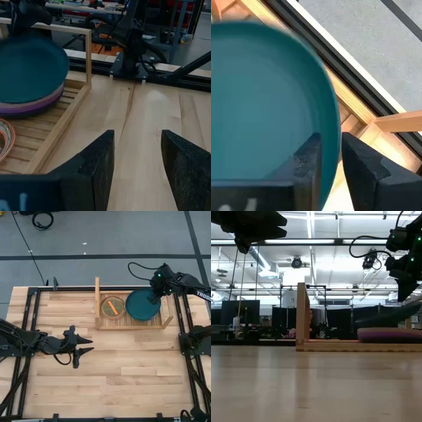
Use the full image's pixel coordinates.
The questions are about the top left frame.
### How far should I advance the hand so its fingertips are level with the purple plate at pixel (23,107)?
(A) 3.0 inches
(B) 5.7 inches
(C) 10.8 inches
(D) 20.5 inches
(C)

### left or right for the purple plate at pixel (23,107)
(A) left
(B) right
(A)

